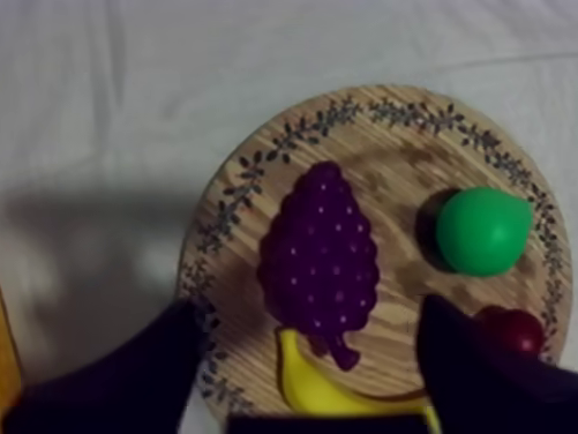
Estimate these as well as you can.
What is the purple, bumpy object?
A toy bunch of grapes

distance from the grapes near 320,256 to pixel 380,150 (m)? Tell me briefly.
Estimated: 0.108 m.

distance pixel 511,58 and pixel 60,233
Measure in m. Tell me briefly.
My estimate is 0.420 m.

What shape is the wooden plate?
Round

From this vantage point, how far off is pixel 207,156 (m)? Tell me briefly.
That's 0.323 m.

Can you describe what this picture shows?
Several toy fruits sit on a patterned wooden plate on a pale cloth, with dark gripper parts at the bottom of the view.

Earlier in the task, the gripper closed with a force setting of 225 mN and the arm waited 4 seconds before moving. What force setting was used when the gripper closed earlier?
The gripper closed with a force setting of 225 mN.

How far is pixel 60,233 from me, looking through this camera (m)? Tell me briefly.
It's about 0.302 m away.

